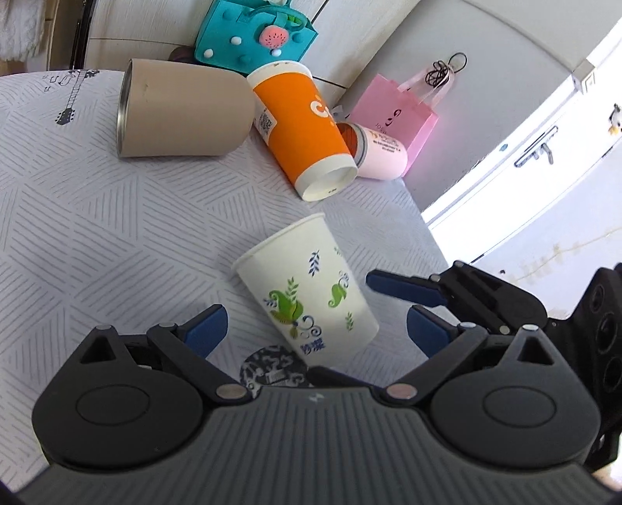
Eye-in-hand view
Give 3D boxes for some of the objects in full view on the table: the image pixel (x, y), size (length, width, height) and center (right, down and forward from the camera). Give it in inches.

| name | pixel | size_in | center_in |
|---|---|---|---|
| white floral paper cup | [299, 275] | [3.3, 1.6, 2.7] | [-0.2, 1.2, 6.5] |

